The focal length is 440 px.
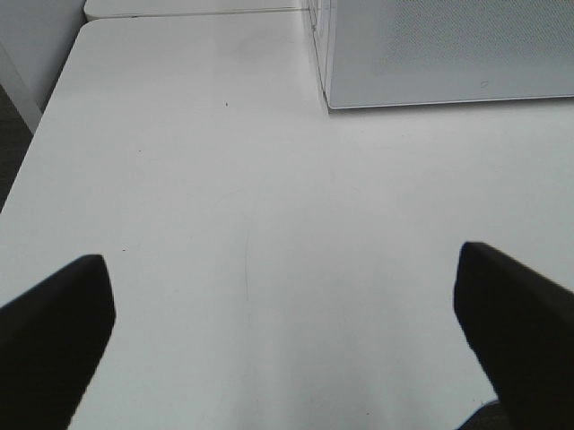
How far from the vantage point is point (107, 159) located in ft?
1.63

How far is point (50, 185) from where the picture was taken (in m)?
0.47

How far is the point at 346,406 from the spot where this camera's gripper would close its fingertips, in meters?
0.24

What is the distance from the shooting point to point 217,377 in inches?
13.20

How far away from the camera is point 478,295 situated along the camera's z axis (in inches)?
4.31

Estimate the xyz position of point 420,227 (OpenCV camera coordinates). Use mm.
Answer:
(129, 30, 426)

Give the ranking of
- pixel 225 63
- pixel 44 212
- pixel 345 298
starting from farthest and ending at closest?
1. pixel 225 63
2. pixel 44 212
3. pixel 345 298

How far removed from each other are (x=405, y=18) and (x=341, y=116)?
0.439 ft

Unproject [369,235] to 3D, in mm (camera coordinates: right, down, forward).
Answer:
(79, 38, 421)

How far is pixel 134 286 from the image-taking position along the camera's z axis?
38.8cm

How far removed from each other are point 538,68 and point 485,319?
19.26 inches

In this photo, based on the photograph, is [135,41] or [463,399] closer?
[463,399]

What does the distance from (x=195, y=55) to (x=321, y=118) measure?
22.3 centimetres

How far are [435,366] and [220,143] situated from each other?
1.040 ft

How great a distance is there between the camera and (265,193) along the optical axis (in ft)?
1.50

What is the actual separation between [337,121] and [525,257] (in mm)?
247

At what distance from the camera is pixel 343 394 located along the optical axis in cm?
32.6

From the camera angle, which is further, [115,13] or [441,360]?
[115,13]

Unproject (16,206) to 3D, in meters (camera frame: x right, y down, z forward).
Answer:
(-0.272, 0.011, 0.453)

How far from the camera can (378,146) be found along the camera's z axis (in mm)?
500

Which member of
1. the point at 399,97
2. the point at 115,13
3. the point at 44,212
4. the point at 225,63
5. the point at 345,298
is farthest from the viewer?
the point at 115,13

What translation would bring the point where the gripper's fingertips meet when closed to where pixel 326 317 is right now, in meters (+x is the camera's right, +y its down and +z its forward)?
(0.034, 0.069, 0.246)

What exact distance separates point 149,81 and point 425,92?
354 mm

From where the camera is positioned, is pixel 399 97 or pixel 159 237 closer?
pixel 159 237

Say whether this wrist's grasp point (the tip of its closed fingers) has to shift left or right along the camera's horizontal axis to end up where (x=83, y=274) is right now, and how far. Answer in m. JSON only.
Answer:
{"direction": "left", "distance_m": 0.049}

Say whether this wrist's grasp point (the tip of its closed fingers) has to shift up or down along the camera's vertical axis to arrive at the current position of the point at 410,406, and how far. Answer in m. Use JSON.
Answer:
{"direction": "down", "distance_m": 0.120}

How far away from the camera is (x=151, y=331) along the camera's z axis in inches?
14.17
